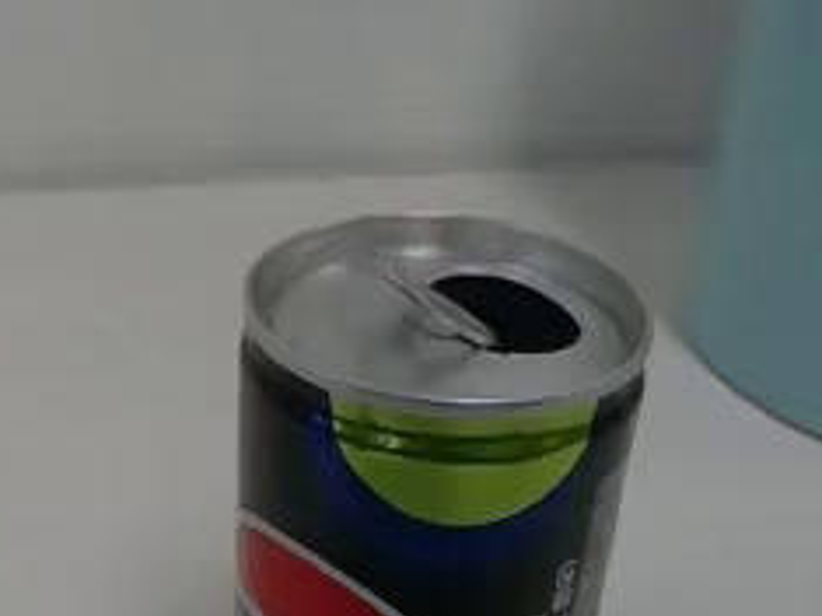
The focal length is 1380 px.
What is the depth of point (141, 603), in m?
0.287
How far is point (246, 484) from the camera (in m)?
0.182
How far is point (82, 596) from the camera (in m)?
0.287
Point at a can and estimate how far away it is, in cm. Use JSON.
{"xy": [428, 470], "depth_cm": 16.0}
